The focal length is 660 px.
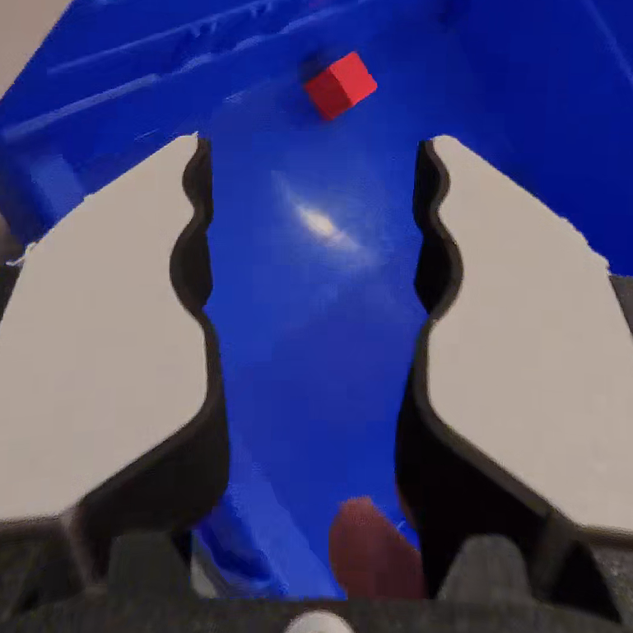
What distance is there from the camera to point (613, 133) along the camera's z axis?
1.127ft

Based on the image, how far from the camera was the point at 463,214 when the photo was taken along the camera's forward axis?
0.102 m

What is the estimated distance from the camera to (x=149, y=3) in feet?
0.464

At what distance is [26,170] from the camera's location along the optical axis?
0.164 metres

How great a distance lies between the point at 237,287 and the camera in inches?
10.05
